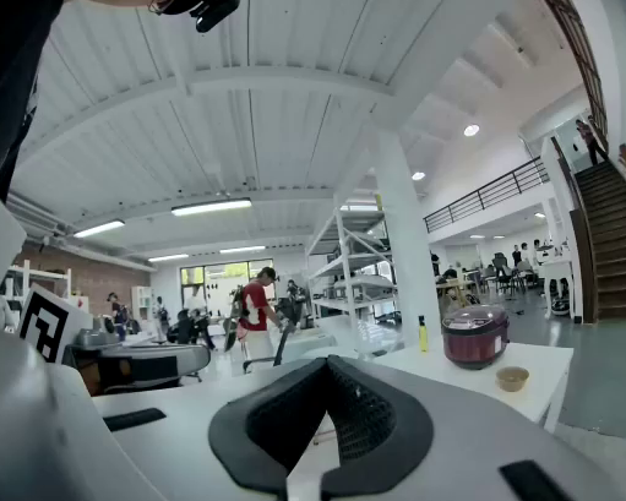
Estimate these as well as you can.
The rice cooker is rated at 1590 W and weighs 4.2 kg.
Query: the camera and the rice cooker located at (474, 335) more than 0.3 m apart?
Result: Yes
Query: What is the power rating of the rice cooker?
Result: The rice cooker is rated at 1590 W.
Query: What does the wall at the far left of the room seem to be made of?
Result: Brick
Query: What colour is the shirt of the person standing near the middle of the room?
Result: Mostly red
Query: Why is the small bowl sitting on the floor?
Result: The small bowl isn't on the floor; it's on the white table.
